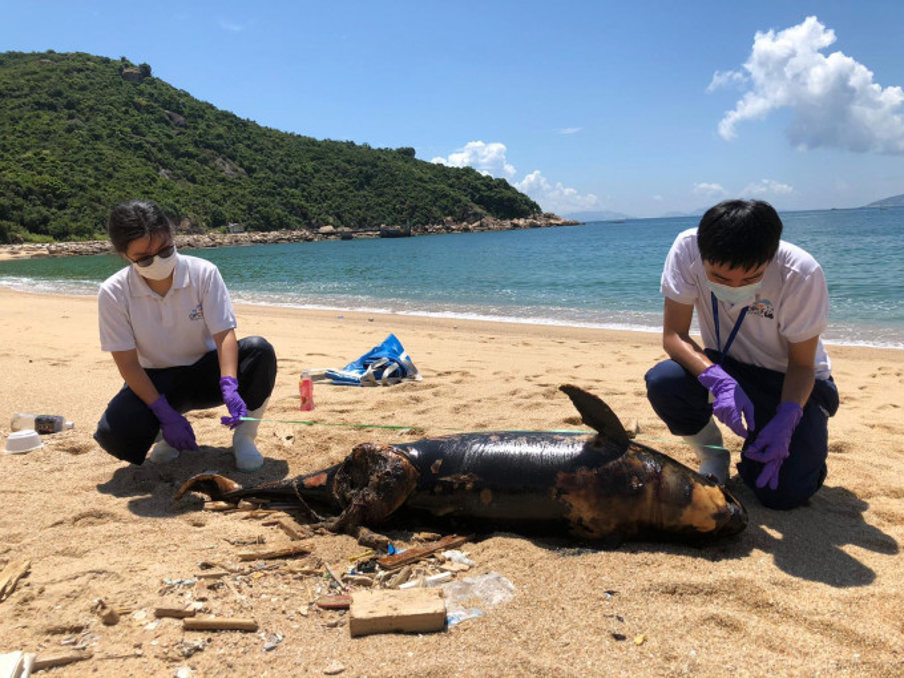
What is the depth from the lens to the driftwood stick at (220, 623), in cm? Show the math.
Edges: (182, 624), (258, 625)
Real span across the line of sight ≈ 26.9 cm
Span in pixels = √((258 - 182)² + (625 - 624)²) = 76 px
Focal length ≈ 620 px
Distance from the camera = focal length × real span / span in pixels = 620 × 26.9 / 76 = 219.4 cm
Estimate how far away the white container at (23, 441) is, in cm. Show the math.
Edges: (4, 448), (42, 441)
Real span across the line of sight ≈ 25.1 cm
Span in pixels = √((42 - 4)² + (448 - 441)²) = 39 px
Distance from the camera = focal length × real span / span in pixels = 620 × 25.1 / 39 = 399.0 cm
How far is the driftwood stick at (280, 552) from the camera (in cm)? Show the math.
Edges: (239, 558), (313, 547)
Real span across the line of sight ≈ 34.1 cm
Span in pixels = √((313 - 239)² + (558 - 547)²) = 75 px
Distance from the camera = focal length × real span / span in pixels = 620 × 34.1 / 75 = 281.9 cm
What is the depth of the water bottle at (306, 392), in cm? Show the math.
Edges: (305, 372), (307, 411)
Real span across the line of sight ≈ 32.7 cm
Span in pixels = √((307 - 305)² + (411 - 372)²) = 39 px
Distance from the camera = focal length × real span / span in pixels = 620 × 32.7 / 39 = 519.8 cm
